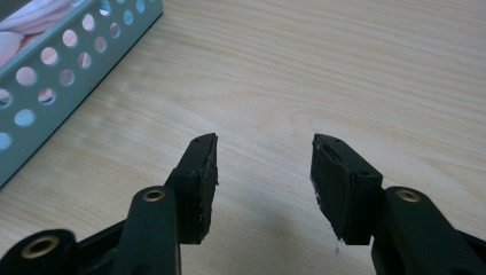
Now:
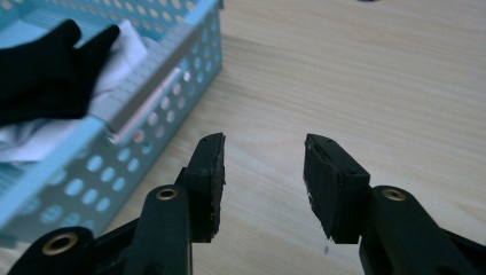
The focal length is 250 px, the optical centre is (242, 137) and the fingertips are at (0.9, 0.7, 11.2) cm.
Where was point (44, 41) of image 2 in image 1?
out of view
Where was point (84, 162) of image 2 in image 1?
out of view
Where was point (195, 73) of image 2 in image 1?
[118, 9]
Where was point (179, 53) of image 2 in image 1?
out of view
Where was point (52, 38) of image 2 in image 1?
out of view
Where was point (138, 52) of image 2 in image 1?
out of view
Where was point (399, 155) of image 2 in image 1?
[363, 107]
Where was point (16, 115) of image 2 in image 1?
out of view
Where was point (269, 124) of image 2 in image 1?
[215, 75]
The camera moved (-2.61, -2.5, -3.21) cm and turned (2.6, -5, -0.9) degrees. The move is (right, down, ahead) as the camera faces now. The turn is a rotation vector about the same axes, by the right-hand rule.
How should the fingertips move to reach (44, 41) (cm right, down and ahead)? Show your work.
Same point in image 1: out of view, so can't triangulate
Depth by eye ≈ 20.0 cm
Right of the camera ≈ -16.0 cm
Down from the camera ≈ -7.7 cm
From the fingertips = (right, down, depth) - fingertips = (-16.0, -7.7, 20.0) - (0.9, 0.7, 11.2) = (-16.9, -8.4, 8.8) cm
If I closed now, would that point be between the fingertips? no
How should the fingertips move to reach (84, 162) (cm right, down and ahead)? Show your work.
Same point in image 1: out of view, so can't triangulate
Depth by eye ≈ 12.6 cm
Right of the camera = (x - centre x) · depth / focal length = (84 - 242) · 12.6 / 250 = -8.0 cm
Down from the camera = (y - centre y) · depth / focal length = (162 - 137) · 12.6 / 250 = 1.3 cm
From the fingertips = (right, down, depth) - fingertips = (-8.0, 1.3, 12.6) - (0.9, 0.7, 11.2) = (-8.9, 0.6, 1.4) cm
If I closed now, would that point be between the fingertips? no
